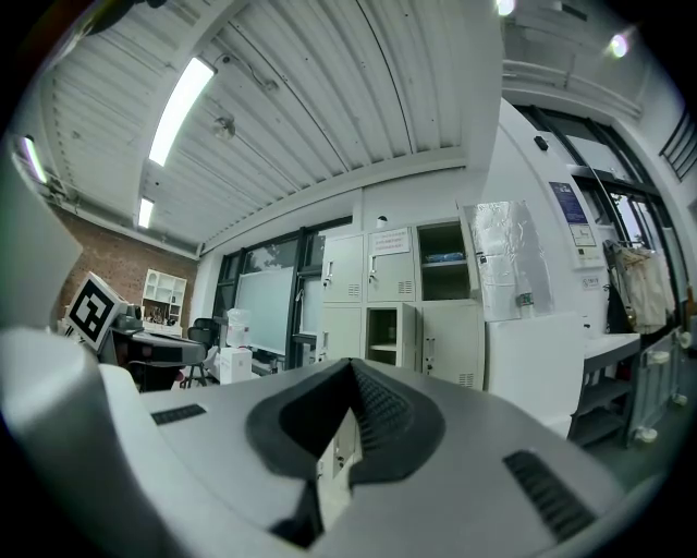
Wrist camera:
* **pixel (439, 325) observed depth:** 0.71 meters
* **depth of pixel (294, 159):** 1.53 meters
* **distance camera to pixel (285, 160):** 1.53 meters
